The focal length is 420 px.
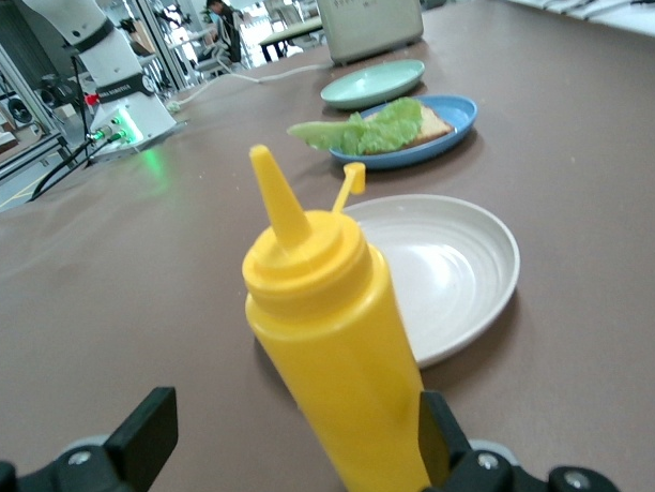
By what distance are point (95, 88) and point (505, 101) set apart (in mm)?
887

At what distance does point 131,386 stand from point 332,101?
1.928ft

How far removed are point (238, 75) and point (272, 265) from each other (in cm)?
153.1

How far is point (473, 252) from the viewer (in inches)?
12.70

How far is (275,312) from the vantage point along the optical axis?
4.39 inches

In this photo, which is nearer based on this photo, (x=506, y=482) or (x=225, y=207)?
(x=506, y=482)

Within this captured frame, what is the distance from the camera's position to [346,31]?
3.511 feet

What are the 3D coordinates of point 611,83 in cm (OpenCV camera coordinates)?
(36.6, -21.0, 52.8)

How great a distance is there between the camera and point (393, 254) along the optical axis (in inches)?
13.93

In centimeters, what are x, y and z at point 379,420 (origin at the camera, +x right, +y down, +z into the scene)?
(1.7, 5.6, 13.3)

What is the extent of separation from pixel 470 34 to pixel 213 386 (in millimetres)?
994

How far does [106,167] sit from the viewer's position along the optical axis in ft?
3.031

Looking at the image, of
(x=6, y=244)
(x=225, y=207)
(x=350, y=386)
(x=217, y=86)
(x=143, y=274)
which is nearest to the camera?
(x=350, y=386)

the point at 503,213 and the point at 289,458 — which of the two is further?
the point at 503,213

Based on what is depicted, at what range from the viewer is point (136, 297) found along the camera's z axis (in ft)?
1.398

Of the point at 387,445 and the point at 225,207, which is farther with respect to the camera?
the point at 225,207

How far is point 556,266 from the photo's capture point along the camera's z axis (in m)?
0.296

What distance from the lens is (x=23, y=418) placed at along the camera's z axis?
1.061 feet

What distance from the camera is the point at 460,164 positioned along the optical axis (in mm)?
462

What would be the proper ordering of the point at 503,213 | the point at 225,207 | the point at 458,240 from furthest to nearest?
the point at 225,207
the point at 503,213
the point at 458,240

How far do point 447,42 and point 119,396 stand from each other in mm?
992

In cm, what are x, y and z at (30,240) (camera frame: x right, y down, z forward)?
(-48.0, -0.9, 66.5)

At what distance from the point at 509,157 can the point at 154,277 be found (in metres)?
0.406
